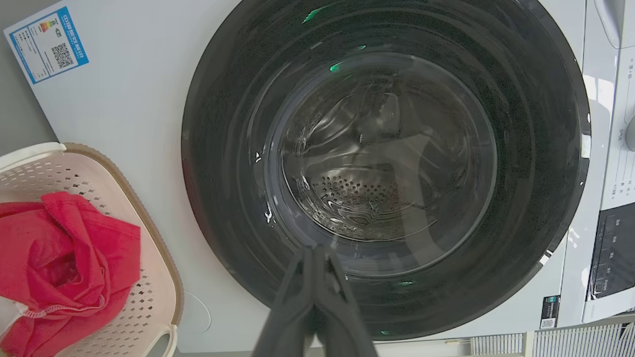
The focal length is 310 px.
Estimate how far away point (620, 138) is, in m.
0.320
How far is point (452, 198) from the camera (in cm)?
37.9
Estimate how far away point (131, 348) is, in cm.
39.3
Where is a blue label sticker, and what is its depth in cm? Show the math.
Position in the image: (45, 40)
Endpoints: (37, 20), (60, 73)
Size in pixels = sqrt((60 - 37)^2 + (73 - 20)^2) = 58 px
Physical size: about 6.6 cm
Distance from the camera = focal length * physical size / size in pixels = 310 * 6.6 / 58 = 35.3 cm
